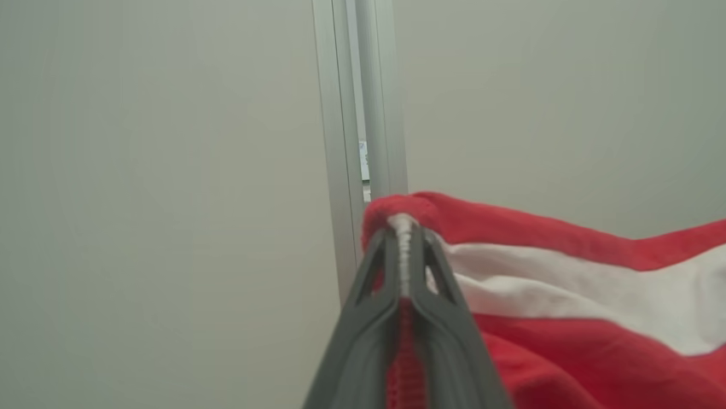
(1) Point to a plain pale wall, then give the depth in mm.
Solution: x=78, y=142, 334 millimeters
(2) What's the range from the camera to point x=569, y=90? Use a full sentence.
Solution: Along the camera's viewing axis, point x=569, y=90 is 437 millimeters out.
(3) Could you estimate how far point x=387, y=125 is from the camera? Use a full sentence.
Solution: Looking through the camera, point x=387, y=125 is about 399 millimeters away.
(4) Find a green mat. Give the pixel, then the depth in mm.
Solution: This photo doesn't show any green mat.
